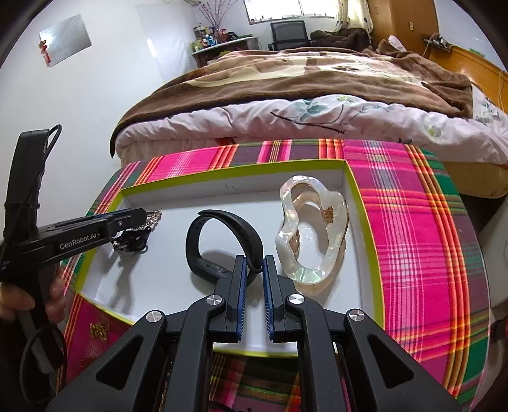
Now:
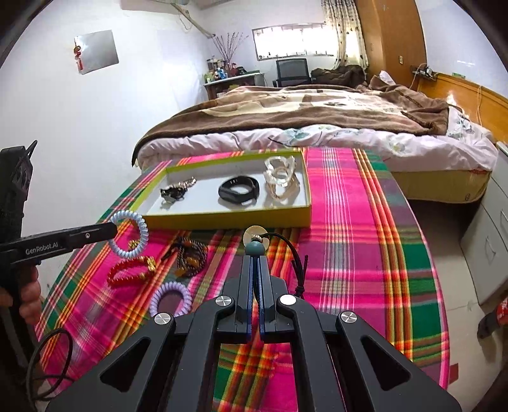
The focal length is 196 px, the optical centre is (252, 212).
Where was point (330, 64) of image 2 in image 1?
[331, 26]
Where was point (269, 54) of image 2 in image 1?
[262, 17]
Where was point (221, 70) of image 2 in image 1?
[210, 37]
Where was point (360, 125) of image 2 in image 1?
[384, 96]
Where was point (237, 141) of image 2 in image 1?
[229, 118]
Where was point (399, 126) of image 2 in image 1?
[428, 102]
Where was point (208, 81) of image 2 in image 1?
[196, 50]
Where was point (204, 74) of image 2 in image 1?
[192, 42]
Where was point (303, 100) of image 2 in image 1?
[307, 63]
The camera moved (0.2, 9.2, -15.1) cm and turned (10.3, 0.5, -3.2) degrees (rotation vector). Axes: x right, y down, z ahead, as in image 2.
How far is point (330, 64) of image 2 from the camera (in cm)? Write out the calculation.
Same point in image 1: (331, 26)
Lens distortion: too large to triangulate
Estimated depth ≈ 192.3 cm
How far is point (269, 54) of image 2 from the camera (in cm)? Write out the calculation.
Same point in image 1: (262, 17)
Lens distortion: too large to triangulate
Estimated depth ≈ 212.2 cm
